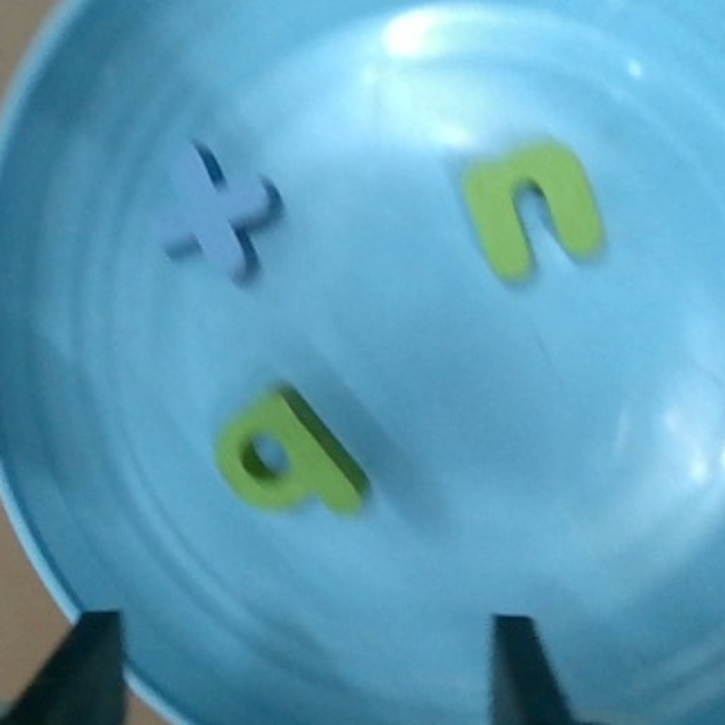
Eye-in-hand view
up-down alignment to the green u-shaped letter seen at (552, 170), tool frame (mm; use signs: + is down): -97
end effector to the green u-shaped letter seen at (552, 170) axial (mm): 17
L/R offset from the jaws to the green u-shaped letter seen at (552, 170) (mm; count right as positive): 48
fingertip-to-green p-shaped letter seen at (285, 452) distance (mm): 53
